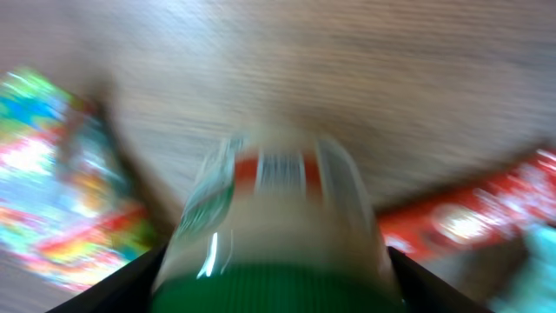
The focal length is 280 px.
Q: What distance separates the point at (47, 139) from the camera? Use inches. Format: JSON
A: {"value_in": 5.9}
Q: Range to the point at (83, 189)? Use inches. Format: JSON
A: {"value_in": 6.5}
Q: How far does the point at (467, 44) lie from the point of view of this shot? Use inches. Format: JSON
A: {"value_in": 4.4}
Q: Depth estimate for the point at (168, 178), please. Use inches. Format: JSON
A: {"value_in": 6.9}
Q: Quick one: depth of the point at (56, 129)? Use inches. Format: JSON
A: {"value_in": 5.9}
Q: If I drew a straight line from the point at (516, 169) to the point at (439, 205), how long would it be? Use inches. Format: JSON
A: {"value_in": 1.3}
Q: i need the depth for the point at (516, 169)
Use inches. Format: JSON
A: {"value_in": 4.7}
